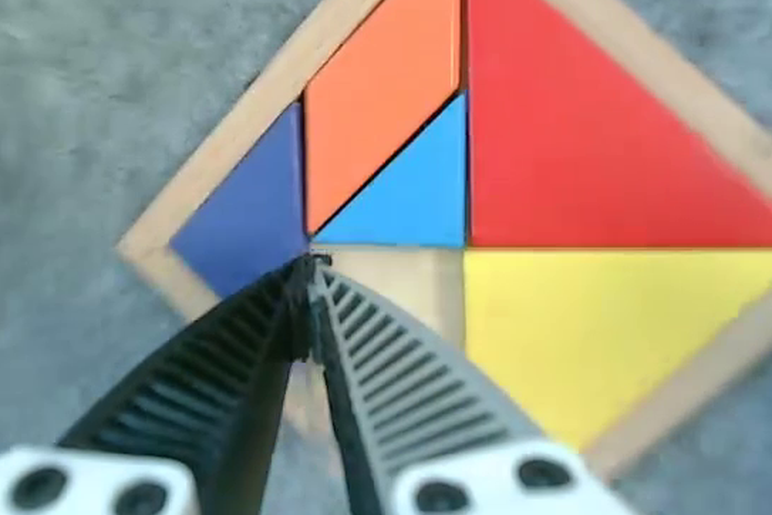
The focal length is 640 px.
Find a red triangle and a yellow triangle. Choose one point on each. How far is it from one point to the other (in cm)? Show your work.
Red triangle: pixel (582, 162), depth ~ 13.7 cm
Yellow triangle: pixel (576, 330), depth ~ 14.2 cm
Offset in the image plane ~ 3.7 cm
Depth offset = 14.2 - 13.7 = 0.5 cm
Distance = sqrt(offset in the image plane**2 + depth offset**2) = sqrt(3.7**2 + 0.5**2) = 3.7 cm
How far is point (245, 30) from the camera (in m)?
0.159
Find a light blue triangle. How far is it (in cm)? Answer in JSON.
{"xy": [411, 205], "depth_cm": 14.5}
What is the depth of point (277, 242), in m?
0.153
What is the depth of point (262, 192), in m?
0.153
